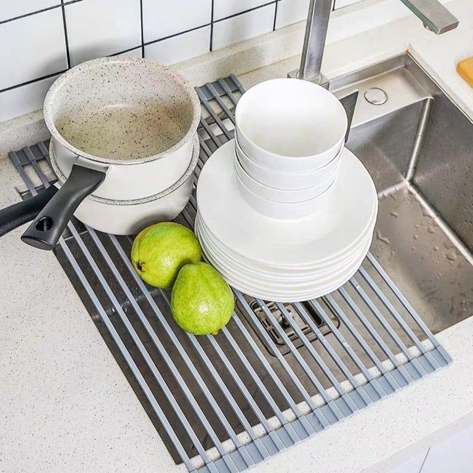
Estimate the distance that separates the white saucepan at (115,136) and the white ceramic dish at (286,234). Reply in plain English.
Looks like 0.8 ft.
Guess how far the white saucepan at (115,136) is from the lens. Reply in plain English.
4.8 ft.
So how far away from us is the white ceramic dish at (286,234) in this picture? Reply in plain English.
Somewhere near 4.5 ft.
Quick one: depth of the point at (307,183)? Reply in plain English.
It's 4.3 ft away.
